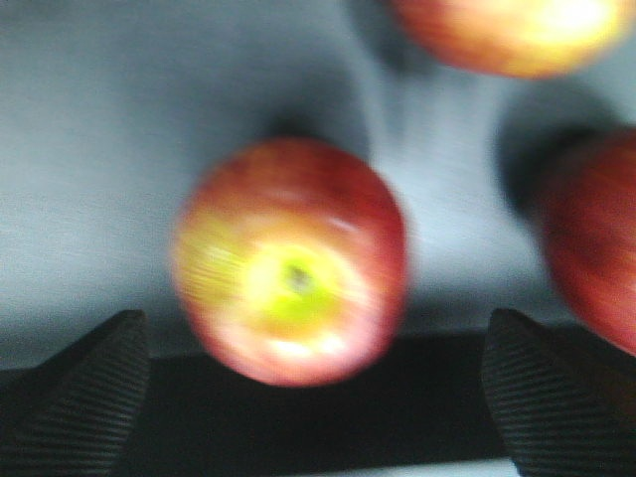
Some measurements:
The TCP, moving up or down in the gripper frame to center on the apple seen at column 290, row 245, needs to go 21 mm up.
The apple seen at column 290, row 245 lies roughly 26 mm from the fingertips.
